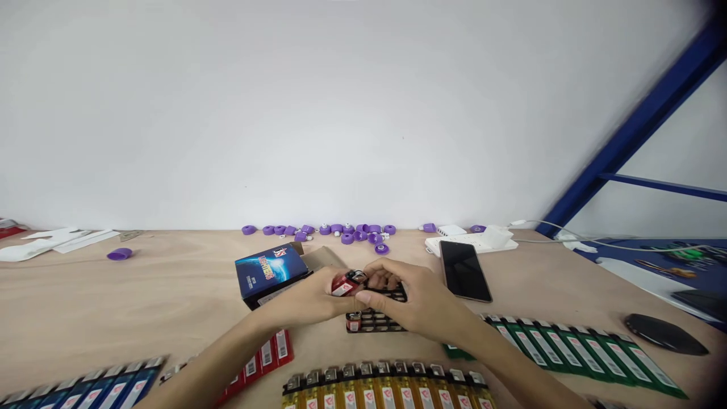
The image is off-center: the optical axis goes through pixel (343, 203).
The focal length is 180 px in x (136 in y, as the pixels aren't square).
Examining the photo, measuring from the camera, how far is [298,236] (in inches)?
20.98

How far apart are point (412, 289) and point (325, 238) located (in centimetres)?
39.0

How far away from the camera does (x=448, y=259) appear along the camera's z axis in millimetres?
1318

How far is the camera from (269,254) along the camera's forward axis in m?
0.39

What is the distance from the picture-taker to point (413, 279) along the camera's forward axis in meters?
0.19

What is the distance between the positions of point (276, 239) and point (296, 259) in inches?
8.98

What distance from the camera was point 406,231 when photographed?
584mm

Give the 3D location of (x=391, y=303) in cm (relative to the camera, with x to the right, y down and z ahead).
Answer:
(5.0, 13.9, 18.4)

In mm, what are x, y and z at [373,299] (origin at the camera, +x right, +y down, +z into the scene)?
(32, 139, 190)

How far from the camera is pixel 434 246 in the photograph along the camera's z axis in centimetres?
47.4

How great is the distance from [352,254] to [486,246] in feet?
1.18

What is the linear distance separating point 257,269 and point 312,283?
19.6cm

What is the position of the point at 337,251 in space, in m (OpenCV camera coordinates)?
(-0.018, 0.180, 0.495)

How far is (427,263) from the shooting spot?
17.17 inches

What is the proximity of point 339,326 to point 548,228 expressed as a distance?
729 mm

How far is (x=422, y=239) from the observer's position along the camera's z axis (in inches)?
21.48

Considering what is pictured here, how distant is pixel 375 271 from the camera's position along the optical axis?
0.781 ft
